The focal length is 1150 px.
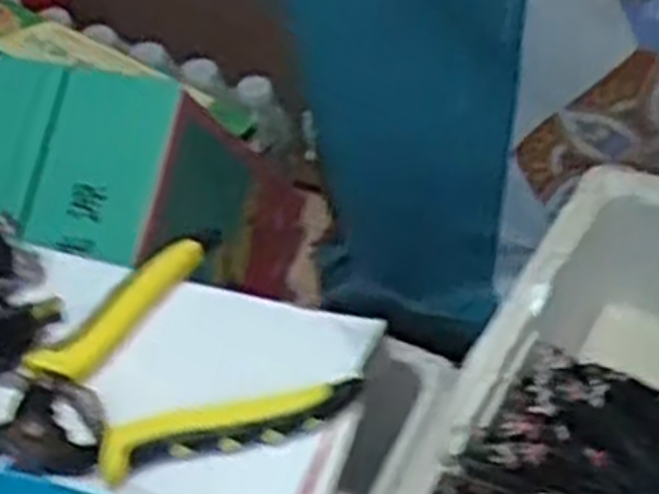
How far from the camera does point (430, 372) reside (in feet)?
2.79

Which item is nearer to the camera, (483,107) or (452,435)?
(452,435)

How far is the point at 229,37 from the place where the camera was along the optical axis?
44.37 inches

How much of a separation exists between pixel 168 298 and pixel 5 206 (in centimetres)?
22.1

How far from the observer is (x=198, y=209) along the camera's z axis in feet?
2.44

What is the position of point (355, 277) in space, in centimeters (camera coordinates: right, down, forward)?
(2.2, 2.6, 97.8)

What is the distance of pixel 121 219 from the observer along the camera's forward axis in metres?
0.69

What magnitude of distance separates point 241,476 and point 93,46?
72.8 cm

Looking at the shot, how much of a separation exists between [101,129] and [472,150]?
0.32 metres

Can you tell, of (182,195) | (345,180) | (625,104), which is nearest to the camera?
(182,195)

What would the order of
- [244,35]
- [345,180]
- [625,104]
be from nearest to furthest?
1. [625,104]
2. [345,180]
3. [244,35]

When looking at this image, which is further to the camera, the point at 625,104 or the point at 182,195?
the point at 625,104

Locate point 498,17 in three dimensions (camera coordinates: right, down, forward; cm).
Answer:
(11.9, -16.2, 80.3)

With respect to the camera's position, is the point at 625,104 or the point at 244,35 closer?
the point at 625,104

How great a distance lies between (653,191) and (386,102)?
0.22 metres

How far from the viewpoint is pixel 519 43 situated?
82.3cm

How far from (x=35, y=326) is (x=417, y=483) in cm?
32.6

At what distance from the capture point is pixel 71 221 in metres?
0.70

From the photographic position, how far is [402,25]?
829mm

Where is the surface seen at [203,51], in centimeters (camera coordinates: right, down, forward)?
(-12.4, -19.3, 115.6)

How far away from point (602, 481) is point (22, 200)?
38.0 centimetres

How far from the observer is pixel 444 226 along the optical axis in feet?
3.17

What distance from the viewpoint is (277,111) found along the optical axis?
1.12m
